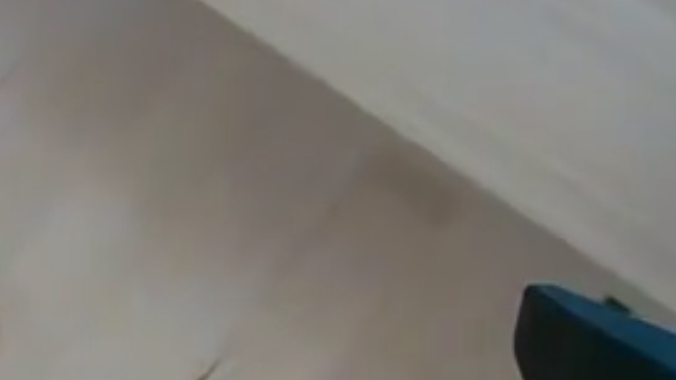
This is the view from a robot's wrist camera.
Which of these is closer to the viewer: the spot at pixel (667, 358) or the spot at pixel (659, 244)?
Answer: the spot at pixel (667, 358)
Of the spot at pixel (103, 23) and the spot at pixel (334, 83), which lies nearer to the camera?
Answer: the spot at pixel (334, 83)
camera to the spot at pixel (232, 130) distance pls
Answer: 37.6 cm
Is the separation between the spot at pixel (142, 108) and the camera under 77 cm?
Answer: yep
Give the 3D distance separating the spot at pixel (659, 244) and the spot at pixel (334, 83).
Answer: 9.0 cm
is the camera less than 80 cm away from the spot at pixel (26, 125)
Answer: yep
